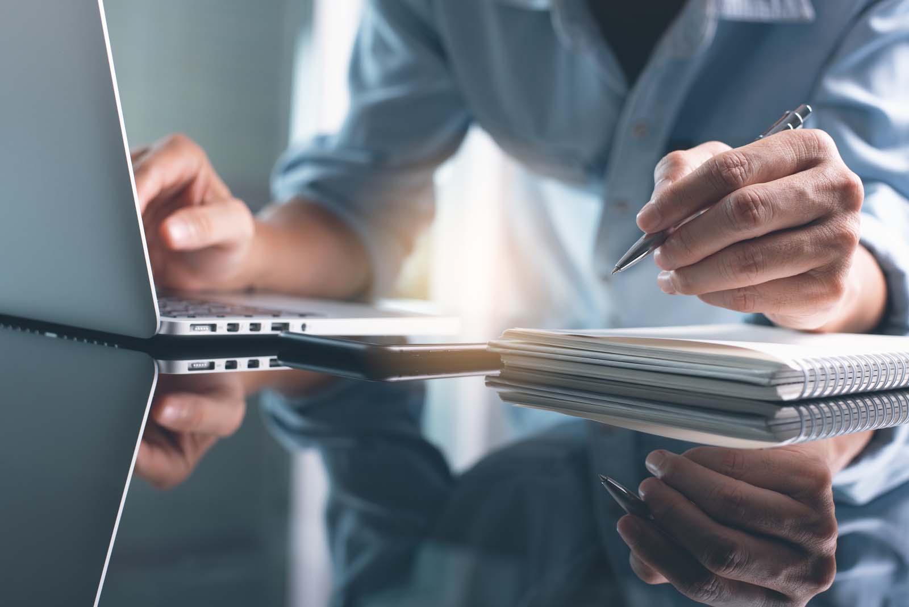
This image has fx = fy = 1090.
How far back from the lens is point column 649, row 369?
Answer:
50.7 centimetres
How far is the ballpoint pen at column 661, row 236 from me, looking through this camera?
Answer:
54.9 centimetres
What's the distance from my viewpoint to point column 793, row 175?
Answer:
54.4 centimetres
